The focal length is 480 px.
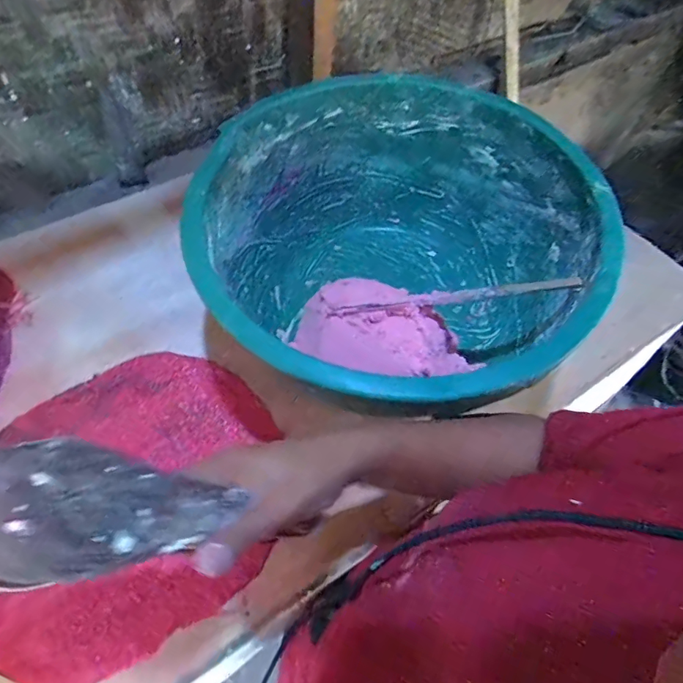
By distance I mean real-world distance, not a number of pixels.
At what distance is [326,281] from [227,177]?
0.197m

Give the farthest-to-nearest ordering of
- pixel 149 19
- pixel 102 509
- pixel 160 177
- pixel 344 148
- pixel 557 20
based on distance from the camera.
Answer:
pixel 557 20, pixel 160 177, pixel 149 19, pixel 344 148, pixel 102 509

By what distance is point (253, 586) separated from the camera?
0.483 meters

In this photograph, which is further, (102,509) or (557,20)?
(557,20)

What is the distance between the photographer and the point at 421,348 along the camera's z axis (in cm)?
50.4

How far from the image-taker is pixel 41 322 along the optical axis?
0.642 meters

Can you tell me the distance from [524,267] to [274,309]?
1.104 feet

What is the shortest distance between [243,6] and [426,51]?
441 mm

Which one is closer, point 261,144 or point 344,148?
point 261,144

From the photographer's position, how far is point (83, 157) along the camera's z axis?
866 millimetres

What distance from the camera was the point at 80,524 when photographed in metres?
0.227

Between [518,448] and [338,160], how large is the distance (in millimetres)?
476

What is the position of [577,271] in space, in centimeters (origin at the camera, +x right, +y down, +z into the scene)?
(25.9, -7.7, 52.7)

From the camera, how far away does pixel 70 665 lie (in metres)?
0.431

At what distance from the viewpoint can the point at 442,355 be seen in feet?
1.754

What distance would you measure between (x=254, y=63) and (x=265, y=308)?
1.908 ft

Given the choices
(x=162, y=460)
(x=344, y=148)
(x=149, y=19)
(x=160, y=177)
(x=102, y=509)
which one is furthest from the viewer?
(x=160, y=177)

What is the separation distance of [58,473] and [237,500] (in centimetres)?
10.0

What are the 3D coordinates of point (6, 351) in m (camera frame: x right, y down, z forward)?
(-0.424, 0.013, 0.607)

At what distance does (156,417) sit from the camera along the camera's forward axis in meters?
0.575

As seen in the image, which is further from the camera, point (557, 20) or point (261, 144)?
point (557, 20)

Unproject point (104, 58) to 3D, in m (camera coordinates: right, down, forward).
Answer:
(-0.389, -0.465, 0.788)

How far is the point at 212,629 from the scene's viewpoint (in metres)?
0.460
